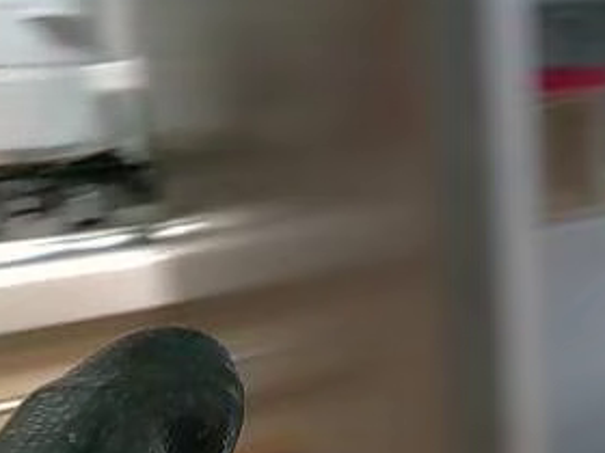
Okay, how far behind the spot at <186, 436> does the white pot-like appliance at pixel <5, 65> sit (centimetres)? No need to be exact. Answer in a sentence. Behind the spot at <186, 436>, at a greater camera distance, sits the white pot-like appliance at pixel <5, 65>, by 84 cm.
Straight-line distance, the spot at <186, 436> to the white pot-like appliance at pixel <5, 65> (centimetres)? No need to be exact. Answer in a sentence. distance from the spot at <186, 436> to the white pot-like appliance at pixel <5, 65> is roughly 90 cm
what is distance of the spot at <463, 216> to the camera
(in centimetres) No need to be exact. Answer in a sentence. Looking through the camera, the spot at <463, 216> is about 24 cm away.
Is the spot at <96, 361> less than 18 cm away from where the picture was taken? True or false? true
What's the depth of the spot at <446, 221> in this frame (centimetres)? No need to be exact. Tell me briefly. The scene depth at the spot at <446, 221> is 24 cm.
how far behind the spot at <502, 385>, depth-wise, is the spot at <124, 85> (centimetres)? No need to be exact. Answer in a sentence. The depth of the spot at <124, 85> exceeds that of the spot at <502, 385> by 74 cm.
